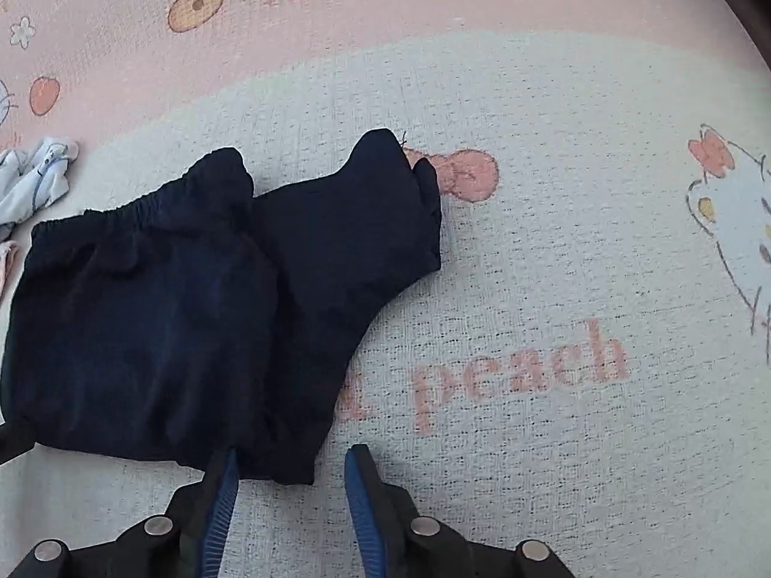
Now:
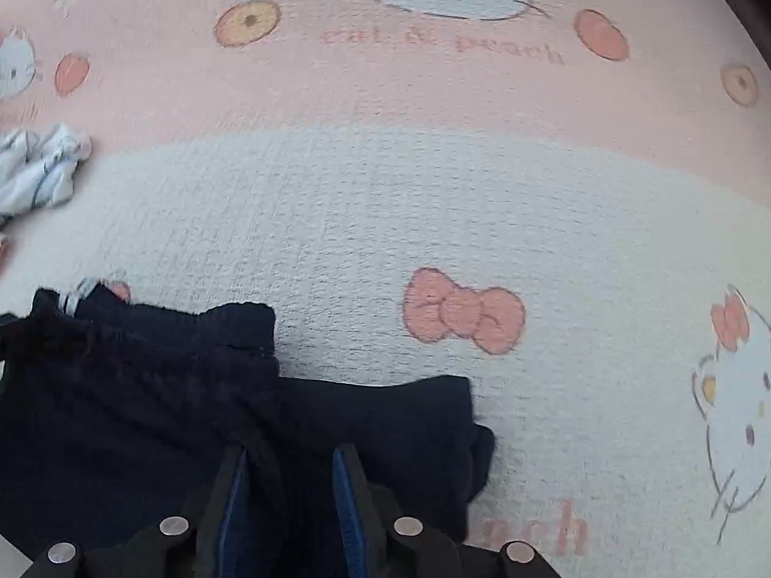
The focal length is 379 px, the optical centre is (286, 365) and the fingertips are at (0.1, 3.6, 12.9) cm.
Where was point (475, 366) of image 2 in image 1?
[460, 214]
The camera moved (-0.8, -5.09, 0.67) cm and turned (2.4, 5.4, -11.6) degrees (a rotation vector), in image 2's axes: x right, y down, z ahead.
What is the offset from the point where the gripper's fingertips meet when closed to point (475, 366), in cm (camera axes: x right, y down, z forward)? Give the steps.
Same point in image 1: (460, 214)
Lens distortion: too large to triangulate
Depth ≈ 16.7 cm
Right of the camera ≈ 9.2 cm
Down from the camera ≈ 0.0 cm
From the fingertips = (right, down, depth) − fingertips = (9.2, 0.0, 16.7) − (0.1, 3.6, 12.9) = (9.1, -3.6, 3.8) cm
Is that point where the fingertips would close? no
